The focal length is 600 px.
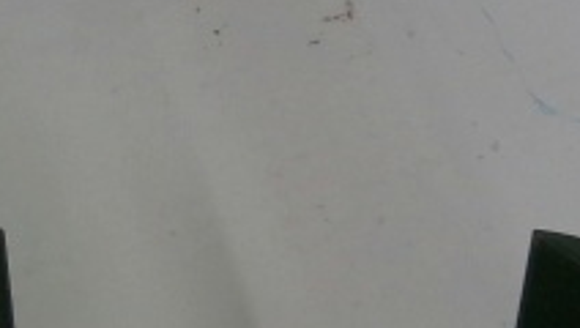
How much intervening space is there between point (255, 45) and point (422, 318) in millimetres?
129

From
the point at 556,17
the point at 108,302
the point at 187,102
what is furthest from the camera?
the point at 556,17

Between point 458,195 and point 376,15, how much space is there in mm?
85

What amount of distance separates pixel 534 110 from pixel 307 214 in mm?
105

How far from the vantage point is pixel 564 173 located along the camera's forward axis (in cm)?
25.6

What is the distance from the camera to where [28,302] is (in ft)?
0.693

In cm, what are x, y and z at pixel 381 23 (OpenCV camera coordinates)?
(3.7, -5.9, 26.8)

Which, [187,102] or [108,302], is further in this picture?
[187,102]

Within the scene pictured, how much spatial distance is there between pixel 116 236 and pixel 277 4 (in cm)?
12.1

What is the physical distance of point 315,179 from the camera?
0.241 meters

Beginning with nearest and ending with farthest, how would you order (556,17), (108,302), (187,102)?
(108,302)
(187,102)
(556,17)

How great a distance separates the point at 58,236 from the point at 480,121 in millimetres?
176

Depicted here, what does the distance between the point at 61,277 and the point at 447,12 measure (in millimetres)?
195

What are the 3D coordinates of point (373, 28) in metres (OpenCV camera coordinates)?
(0.034, -0.057, 0.266)

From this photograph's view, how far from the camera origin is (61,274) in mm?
216

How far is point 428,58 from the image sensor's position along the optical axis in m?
0.265

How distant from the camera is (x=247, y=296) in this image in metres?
0.223

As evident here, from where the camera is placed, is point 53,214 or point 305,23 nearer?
point 53,214

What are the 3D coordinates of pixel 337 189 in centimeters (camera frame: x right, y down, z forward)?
(1.8, 1.1, 24.1)

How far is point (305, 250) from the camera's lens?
0.232m

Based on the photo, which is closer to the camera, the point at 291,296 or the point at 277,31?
the point at 291,296

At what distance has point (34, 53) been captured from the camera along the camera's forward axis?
0.244 m

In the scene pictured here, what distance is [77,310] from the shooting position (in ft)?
0.698
